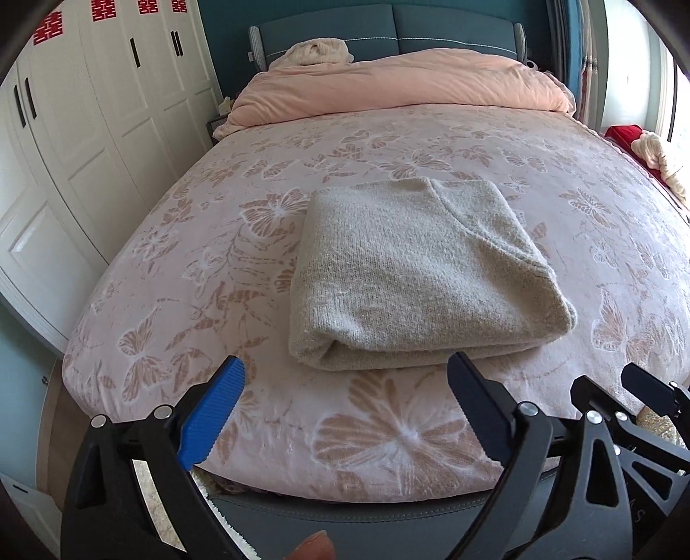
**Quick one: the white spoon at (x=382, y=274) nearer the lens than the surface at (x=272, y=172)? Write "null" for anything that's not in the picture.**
null

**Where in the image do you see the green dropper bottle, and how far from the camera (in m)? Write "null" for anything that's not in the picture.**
null

